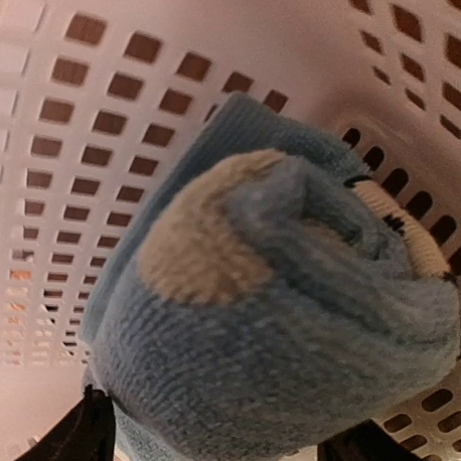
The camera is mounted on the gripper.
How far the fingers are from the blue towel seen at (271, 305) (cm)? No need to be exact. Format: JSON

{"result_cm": 5}

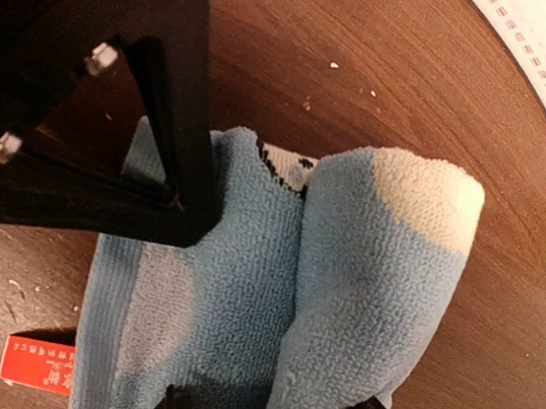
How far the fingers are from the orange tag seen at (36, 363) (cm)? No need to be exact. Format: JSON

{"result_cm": 8}

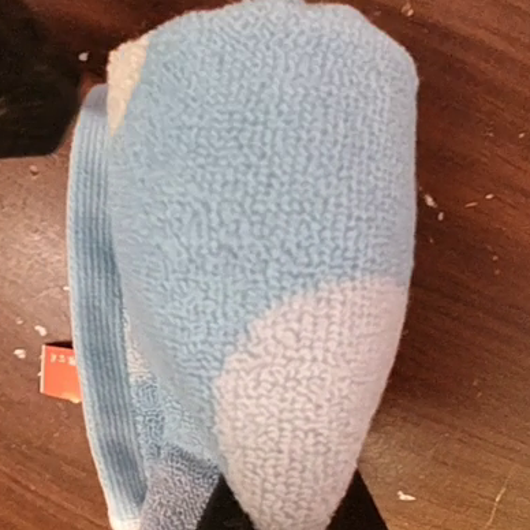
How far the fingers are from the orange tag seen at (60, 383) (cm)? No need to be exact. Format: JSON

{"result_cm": 8}

